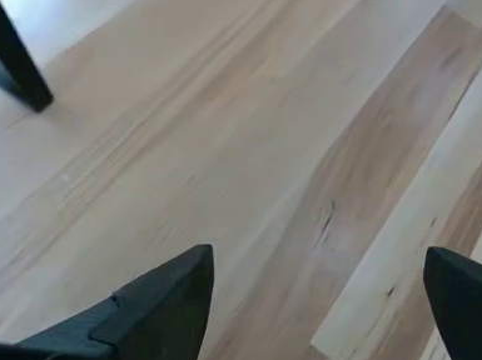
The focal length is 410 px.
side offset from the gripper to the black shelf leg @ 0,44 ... Left by 116 mm.
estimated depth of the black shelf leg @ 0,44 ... 146 mm.
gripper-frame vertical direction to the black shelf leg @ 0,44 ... Up.
